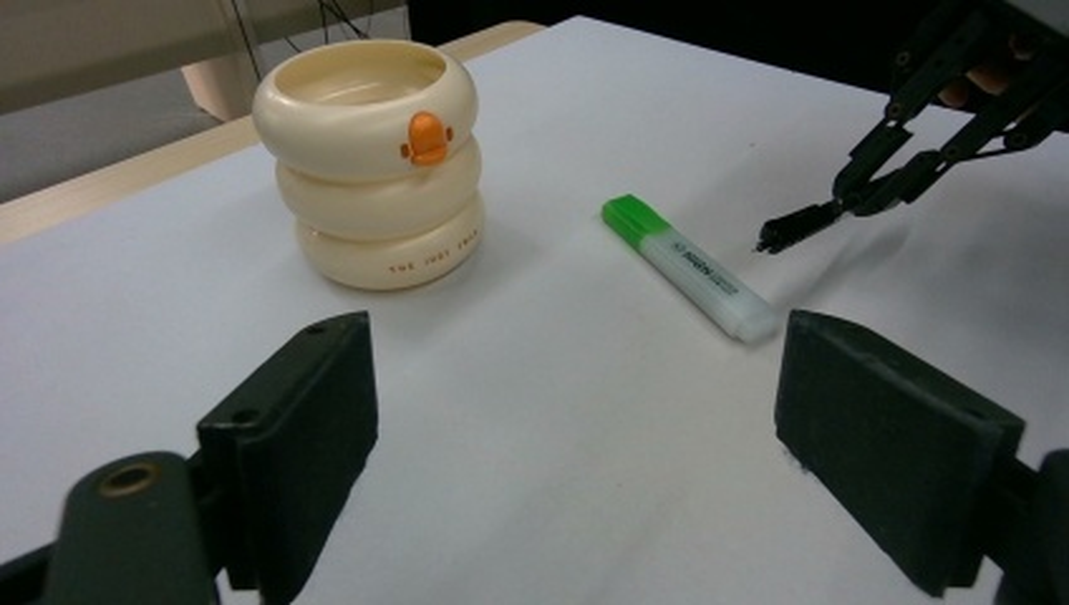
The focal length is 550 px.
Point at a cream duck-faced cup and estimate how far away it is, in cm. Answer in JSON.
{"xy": [366, 107], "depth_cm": 22.3}
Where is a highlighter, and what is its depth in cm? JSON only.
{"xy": [732, 306], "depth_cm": 26.0}
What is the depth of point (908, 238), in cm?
32.4
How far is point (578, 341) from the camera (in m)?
0.264
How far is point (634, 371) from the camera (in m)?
0.250
